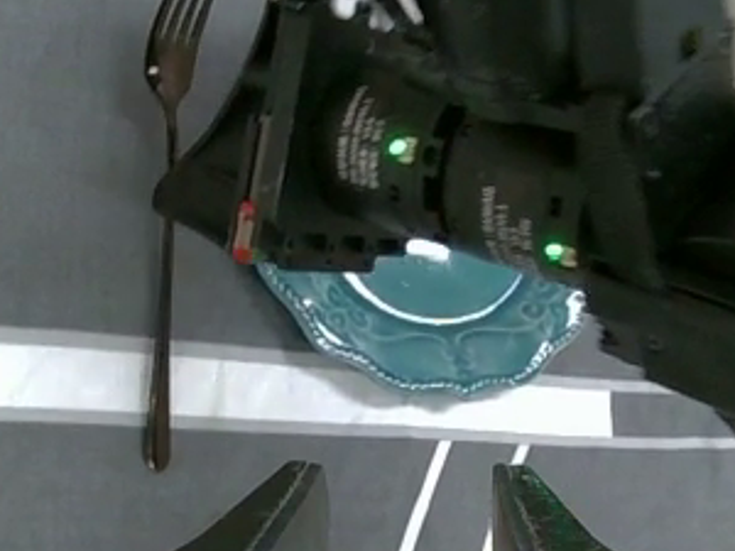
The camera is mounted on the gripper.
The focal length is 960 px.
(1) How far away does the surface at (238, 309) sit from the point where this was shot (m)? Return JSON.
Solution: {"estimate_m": 0.435}
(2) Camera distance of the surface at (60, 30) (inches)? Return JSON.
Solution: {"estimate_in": 16.7}
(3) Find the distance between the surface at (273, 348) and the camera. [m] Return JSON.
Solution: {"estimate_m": 0.439}
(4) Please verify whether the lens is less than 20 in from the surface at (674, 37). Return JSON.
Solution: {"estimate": true}
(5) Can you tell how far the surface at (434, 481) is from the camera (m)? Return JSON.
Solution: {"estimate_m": 0.463}
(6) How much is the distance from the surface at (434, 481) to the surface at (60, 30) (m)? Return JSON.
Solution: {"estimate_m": 0.262}
